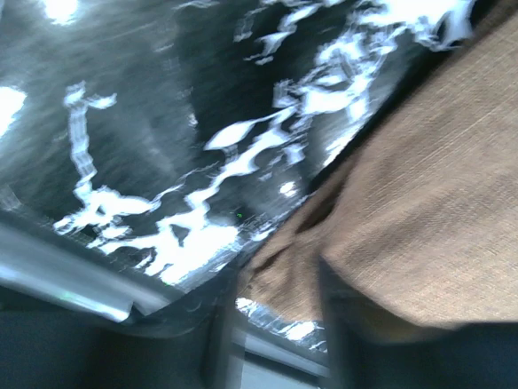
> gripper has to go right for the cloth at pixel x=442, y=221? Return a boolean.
True
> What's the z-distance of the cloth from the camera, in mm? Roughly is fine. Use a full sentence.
The cloth has a depth from the camera of 151 mm.
